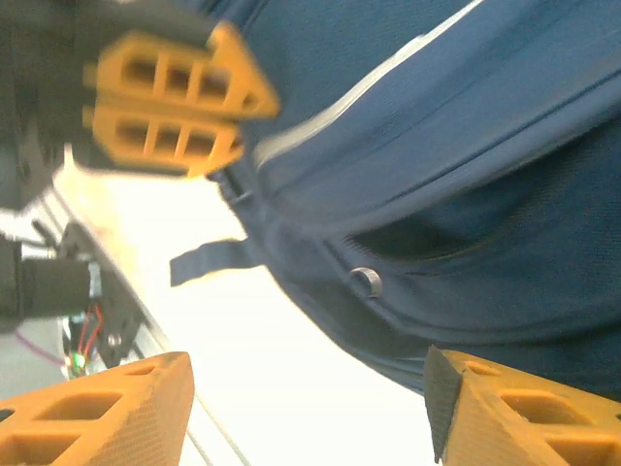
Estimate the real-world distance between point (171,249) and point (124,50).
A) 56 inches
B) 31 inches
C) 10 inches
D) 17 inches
C)
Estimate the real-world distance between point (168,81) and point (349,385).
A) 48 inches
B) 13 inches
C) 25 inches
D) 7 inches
D)
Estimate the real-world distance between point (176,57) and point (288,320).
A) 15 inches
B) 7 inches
B)
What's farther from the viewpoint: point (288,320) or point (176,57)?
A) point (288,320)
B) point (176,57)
A)
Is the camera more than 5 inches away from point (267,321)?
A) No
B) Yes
B)
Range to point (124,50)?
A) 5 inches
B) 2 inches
A)
